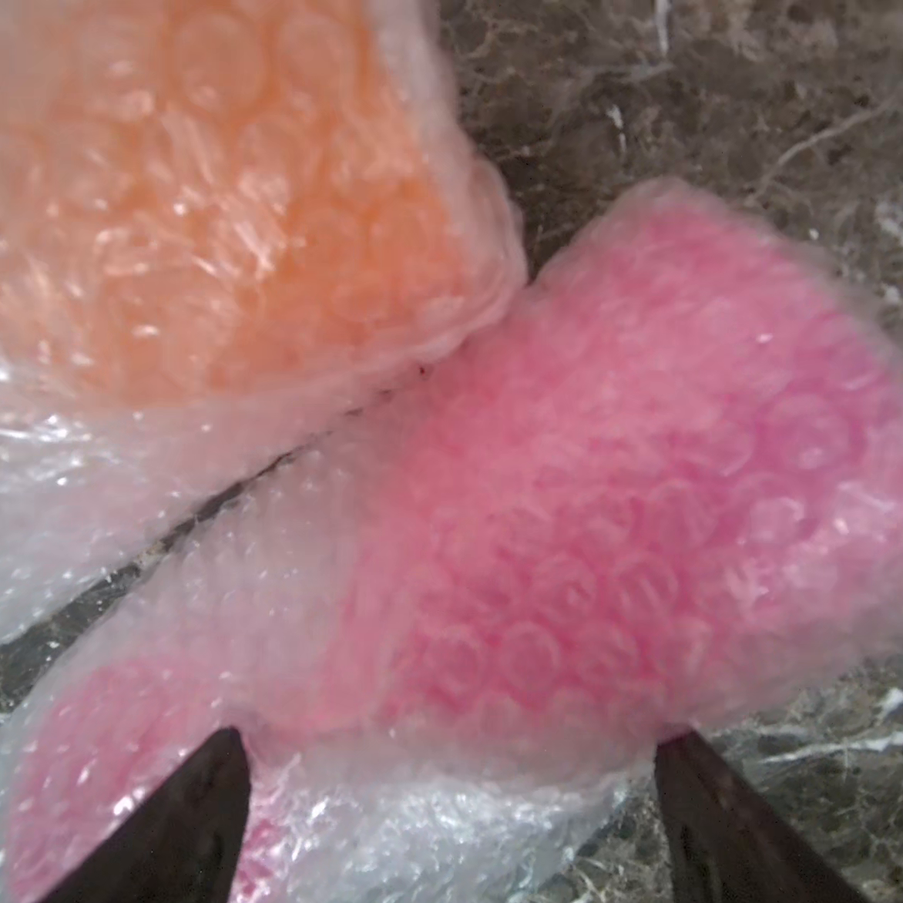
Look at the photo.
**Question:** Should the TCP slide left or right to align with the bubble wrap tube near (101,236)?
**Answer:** Left.

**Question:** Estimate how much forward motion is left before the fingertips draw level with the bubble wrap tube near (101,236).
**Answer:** 10 mm.

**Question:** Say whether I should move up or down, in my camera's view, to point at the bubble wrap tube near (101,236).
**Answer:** Up.

